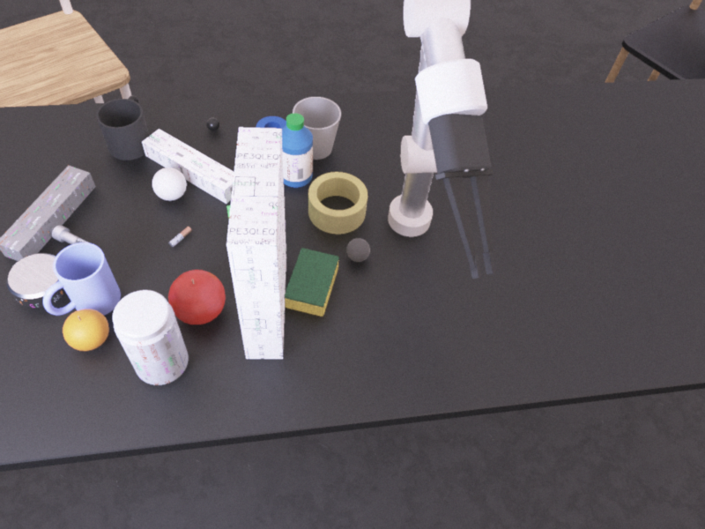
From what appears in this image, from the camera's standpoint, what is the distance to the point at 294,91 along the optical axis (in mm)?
2497

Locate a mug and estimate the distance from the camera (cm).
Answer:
(124,137), 108.7 cm

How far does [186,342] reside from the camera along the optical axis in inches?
36.37

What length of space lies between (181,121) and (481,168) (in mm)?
723

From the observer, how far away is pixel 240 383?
892 millimetres

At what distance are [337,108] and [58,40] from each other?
121.5 cm

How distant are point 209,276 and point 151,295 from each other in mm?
128

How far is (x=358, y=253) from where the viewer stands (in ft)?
3.293

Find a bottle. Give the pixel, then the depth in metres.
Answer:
[297,152], 1.049 metres

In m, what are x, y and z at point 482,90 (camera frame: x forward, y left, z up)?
(0.678, -0.146, 0.195)

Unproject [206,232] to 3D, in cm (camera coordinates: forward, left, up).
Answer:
(104.7, 25.3, 5.6)

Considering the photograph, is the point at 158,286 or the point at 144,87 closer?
the point at 158,286

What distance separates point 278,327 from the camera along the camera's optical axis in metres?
0.839

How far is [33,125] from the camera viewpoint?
3.829 ft

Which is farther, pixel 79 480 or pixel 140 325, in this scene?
pixel 79 480

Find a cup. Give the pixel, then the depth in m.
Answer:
(320, 117), 1.165 m

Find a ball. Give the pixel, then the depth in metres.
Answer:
(358, 249), 1.003 metres

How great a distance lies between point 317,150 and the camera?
44.91 inches

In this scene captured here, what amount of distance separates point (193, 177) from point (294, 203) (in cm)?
18.8

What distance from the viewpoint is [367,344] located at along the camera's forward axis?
94.3cm

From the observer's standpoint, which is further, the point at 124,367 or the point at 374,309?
the point at 374,309
